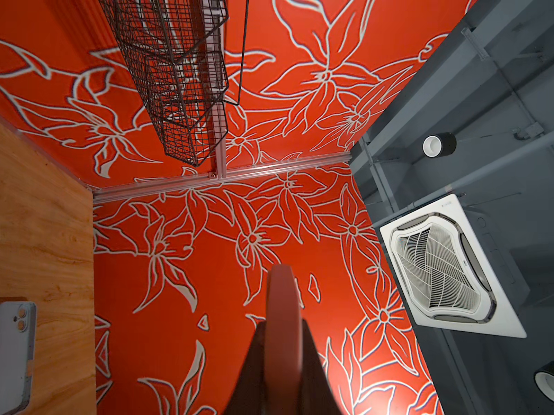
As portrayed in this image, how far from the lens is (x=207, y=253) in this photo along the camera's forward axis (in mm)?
782

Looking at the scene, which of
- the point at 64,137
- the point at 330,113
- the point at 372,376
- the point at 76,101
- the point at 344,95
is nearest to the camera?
the point at 76,101

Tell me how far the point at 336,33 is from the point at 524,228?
8.310 ft

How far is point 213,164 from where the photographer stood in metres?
0.79

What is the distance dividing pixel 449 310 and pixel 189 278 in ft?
7.08

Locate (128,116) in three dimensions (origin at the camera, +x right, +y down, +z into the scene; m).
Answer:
(-0.338, -0.195, 0.522)

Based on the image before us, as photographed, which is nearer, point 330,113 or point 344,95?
point 344,95

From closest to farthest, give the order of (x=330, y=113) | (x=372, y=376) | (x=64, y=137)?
1. (x=64, y=137)
2. (x=330, y=113)
3. (x=372, y=376)

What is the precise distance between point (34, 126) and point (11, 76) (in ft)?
0.40

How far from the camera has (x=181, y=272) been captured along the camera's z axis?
749 millimetres

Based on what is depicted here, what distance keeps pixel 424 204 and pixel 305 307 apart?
175.1 cm

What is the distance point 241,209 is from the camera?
2.792ft

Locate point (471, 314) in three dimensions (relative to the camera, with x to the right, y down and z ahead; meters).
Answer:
(1.462, 0.755, 1.781)

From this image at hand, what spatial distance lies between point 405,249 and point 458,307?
0.58 meters

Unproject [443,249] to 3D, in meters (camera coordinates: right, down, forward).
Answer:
(1.348, 0.315, 1.900)

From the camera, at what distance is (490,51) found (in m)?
1.76

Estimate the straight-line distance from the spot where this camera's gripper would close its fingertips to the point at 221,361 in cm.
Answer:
72.6

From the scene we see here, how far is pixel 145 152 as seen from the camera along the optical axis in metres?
0.65

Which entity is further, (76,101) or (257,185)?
(257,185)

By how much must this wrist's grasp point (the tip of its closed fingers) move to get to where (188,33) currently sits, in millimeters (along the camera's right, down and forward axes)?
(-149, -325, 291)

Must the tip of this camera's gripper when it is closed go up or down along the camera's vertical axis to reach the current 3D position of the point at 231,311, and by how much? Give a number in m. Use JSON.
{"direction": "down", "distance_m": 0.256}

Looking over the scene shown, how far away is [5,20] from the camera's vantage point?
12.45 inches

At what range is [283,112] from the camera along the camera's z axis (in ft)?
2.10

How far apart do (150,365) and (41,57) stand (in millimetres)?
703

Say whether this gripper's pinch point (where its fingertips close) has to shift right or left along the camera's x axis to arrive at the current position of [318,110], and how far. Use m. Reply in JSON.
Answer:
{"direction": "right", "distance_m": 0.123}

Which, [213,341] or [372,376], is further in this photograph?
[372,376]

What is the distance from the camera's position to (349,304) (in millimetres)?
815
